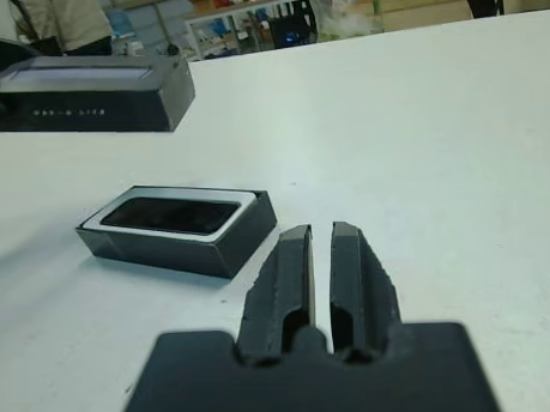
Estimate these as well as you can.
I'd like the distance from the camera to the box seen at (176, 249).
175mm.
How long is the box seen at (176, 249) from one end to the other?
107mm.
